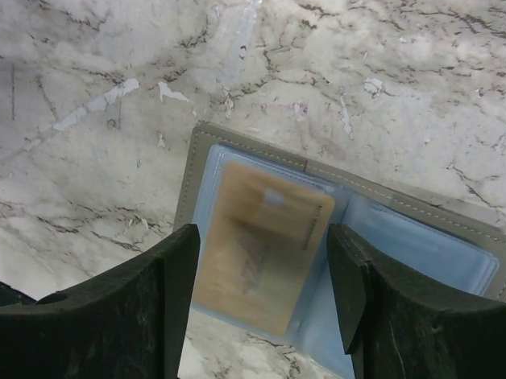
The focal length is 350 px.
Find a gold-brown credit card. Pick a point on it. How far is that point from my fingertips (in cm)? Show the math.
Where the fingertips would meet: pixel (263, 231), depth ≈ 14.9 cm
Gold-brown credit card: pixel (271, 213), depth ≈ 16.6 cm
Ahead = object depth - fingertip depth = 16.6 - 14.9 = 1.7 cm
Right of the fingertips ≈ 0.3 cm
Down from the fingertips ≈ -0.6 cm
Distance = √(ahead² + right² + down²) = √(1.7² + 0.3² + (-0.6)²) = 1.8 cm
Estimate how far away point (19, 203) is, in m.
0.22
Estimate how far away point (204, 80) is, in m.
0.17
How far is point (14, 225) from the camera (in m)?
0.23
